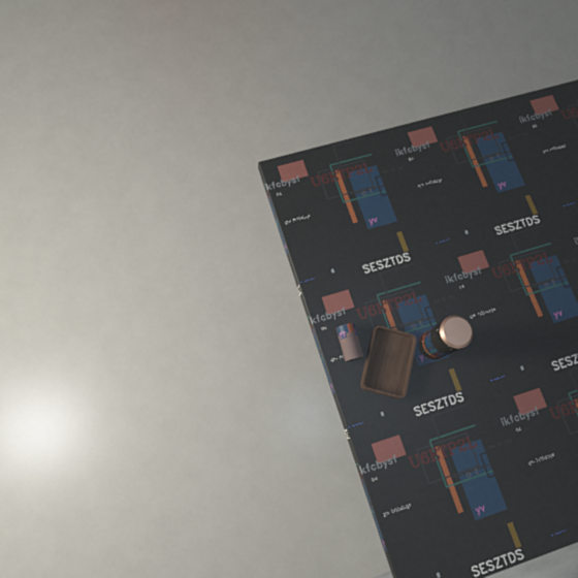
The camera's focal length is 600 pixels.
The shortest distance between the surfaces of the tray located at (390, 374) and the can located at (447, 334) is 0.7cm.
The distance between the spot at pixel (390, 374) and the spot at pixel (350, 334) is 10.2cm.
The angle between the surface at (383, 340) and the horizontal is 0 deg.
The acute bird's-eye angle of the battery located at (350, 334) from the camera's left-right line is 76 deg.
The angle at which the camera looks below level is 75 deg.
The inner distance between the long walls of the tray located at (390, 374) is 7.1cm.
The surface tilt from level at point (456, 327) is 0 deg.
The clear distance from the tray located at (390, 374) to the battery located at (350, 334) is 0.7cm.
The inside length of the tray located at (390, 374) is 10.8cm.
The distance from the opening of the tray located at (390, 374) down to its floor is 1.4cm.
